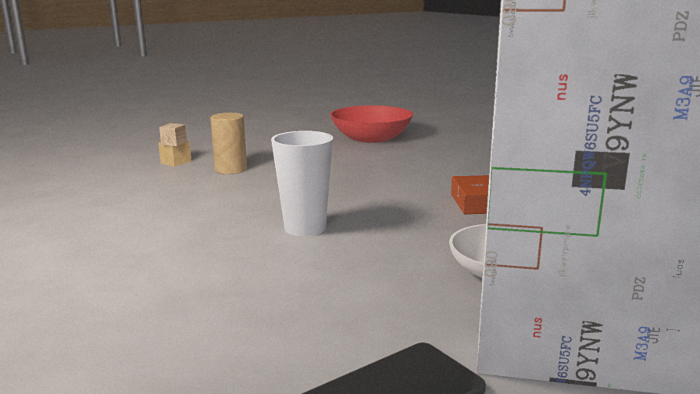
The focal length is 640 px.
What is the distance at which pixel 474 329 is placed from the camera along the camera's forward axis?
0.517 m

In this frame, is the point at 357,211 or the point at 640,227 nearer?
the point at 640,227

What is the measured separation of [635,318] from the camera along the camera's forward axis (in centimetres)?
42.1

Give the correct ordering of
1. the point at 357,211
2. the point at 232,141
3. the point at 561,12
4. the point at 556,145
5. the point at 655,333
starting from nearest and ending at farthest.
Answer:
the point at 561,12
the point at 556,145
the point at 655,333
the point at 357,211
the point at 232,141

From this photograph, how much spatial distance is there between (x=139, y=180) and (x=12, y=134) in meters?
0.424

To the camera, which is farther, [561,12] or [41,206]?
[41,206]

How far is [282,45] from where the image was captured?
253.3cm

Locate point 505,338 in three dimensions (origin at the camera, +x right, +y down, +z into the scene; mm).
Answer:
(109, 99, 446)

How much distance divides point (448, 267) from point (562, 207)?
230 millimetres

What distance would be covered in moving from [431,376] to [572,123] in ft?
0.640

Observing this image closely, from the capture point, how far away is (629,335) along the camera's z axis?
42.6cm

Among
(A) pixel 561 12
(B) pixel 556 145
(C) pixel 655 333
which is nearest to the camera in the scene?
(A) pixel 561 12

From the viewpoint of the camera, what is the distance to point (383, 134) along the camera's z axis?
3.459 feet

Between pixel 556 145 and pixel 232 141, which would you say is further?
pixel 232 141

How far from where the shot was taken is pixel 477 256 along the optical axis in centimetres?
63.7

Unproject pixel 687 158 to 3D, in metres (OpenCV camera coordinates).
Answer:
(0.203, -0.023, 0.381)

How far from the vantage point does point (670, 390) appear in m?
0.433

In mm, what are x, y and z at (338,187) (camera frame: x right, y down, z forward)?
(-15, -13, 861)

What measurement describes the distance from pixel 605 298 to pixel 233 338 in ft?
0.916

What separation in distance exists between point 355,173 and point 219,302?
400 millimetres

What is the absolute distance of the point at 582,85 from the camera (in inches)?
14.96

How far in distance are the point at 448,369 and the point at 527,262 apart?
0.097m

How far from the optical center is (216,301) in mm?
564
